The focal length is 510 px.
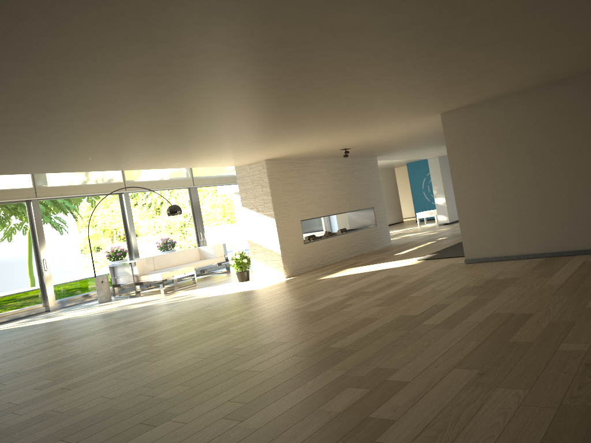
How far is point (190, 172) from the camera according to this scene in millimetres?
12267

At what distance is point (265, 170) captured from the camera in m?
8.27

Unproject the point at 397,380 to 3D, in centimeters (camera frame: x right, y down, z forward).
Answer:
(55, 89, 275)

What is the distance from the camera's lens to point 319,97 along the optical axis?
4473 mm

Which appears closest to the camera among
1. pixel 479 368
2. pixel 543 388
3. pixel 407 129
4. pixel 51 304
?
pixel 543 388

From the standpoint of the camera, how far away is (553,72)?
5162mm

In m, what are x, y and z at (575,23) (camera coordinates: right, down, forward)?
(1.93, -1.32, 3.53)

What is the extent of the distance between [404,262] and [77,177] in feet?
21.3

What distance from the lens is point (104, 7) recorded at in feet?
6.95

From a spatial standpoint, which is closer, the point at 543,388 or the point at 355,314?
the point at 543,388

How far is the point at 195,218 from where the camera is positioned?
12.2 m

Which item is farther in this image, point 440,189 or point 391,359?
point 440,189

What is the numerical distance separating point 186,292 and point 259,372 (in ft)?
18.3

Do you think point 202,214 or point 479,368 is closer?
point 479,368

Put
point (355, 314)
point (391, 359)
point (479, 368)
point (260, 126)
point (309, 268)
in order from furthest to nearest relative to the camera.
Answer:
point (309, 268) → point (260, 126) → point (355, 314) → point (391, 359) → point (479, 368)

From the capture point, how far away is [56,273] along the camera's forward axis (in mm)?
9588

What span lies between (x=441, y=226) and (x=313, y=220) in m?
4.10

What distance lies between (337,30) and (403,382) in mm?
1958

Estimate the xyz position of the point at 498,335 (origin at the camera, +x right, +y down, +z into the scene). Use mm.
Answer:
(1292, 768, 3258)

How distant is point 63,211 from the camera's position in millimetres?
9852

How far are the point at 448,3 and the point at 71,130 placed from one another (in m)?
3.01

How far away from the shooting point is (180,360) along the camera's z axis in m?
4.03

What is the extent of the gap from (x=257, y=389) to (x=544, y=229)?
4.36 meters
